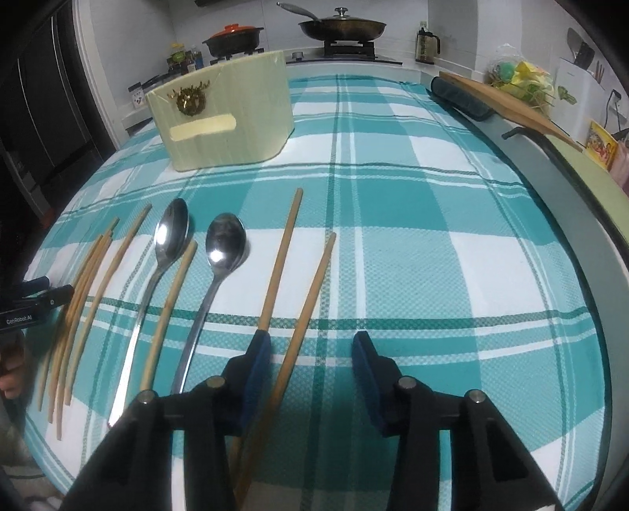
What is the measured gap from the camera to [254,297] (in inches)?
6.00

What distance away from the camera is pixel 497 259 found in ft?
0.488

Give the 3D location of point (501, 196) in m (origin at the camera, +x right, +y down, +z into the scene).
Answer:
(0.206, -0.082, 0.191)

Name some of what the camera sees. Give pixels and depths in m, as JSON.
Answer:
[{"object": "checked desk", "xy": [413, 256], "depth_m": 0.159}, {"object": "green holder", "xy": [224, 126], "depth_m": 0.213}, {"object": "near-edge chopstick", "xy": [307, 311], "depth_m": 0.143}]

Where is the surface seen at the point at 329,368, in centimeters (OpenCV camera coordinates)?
(1.0, 5.2, 12.2)

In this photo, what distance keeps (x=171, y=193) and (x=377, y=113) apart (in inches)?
12.93

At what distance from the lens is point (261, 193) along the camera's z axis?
0.706ft

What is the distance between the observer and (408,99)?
387mm

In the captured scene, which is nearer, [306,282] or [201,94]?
[306,282]

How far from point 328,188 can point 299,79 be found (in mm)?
549

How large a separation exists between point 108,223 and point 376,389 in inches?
13.69

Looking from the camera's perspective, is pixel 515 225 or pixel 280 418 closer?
pixel 280 418

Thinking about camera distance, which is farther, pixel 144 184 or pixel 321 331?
pixel 144 184

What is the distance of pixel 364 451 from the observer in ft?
0.309

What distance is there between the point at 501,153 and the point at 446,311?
311 mm

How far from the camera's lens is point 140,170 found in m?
0.308

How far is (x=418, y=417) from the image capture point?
0.194 feet

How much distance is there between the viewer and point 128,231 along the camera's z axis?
21.3 cm
